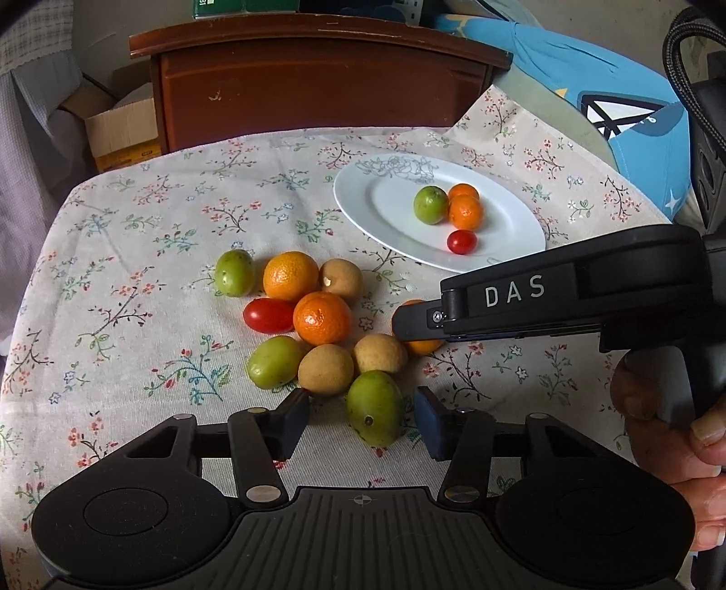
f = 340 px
Which of the white plate at column 374, row 189 and the red cherry tomato at column 462, row 240 is the camera farther from?
Answer: The white plate
which is deeper the green fruit at column 374, row 400 or the cardboard box at column 122, row 132
Answer: The cardboard box
Exceeds 1.2 centimetres in width: the green fruit at column 374, row 400? Yes or no?
Answer: Yes
